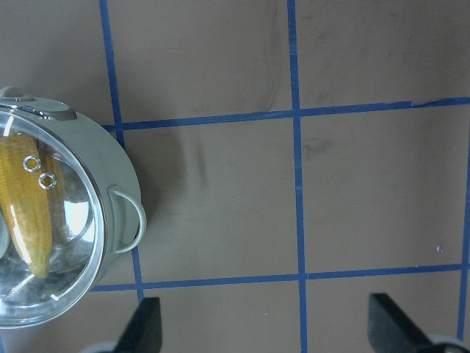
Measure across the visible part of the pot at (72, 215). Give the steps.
Real span ≈ 22.2 cm
Edges: (73, 111), (73, 305)
Span in pixels = 305 - 111 = 194 px
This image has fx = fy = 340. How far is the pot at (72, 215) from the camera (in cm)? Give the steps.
Distance from the camera = focal length · real span / span in pixels = 340 · 22.2 / 194 = 38.9 cm
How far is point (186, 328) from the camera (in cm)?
52.5
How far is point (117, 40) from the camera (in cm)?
44.7
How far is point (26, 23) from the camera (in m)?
0.445
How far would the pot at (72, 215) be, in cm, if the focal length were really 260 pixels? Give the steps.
Distance from the camera = focal length · real span / span in pixels = 260 · 22.2 / 194 = 29.8 cm
